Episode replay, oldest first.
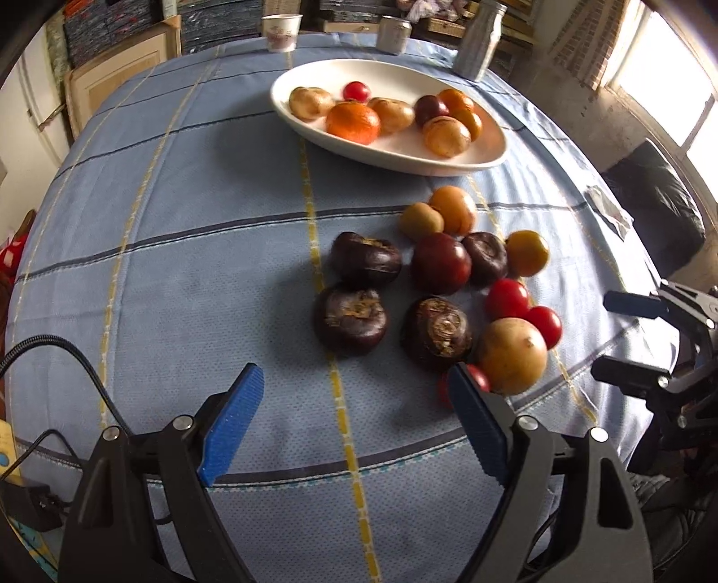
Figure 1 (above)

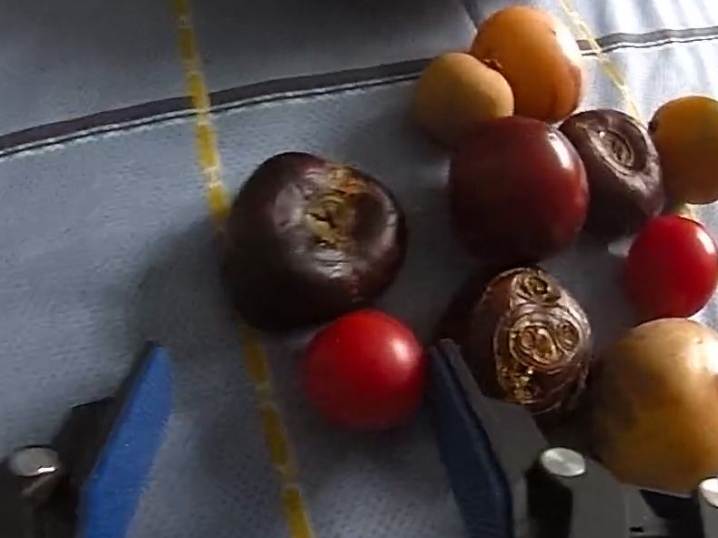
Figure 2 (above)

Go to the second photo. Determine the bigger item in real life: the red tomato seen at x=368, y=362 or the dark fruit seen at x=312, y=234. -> dark fruit
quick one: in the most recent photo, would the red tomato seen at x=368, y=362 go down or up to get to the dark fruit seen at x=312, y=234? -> up
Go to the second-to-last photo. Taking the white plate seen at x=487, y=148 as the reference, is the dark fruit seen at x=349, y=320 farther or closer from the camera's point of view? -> closer
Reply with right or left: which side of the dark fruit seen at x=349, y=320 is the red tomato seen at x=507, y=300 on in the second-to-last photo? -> right
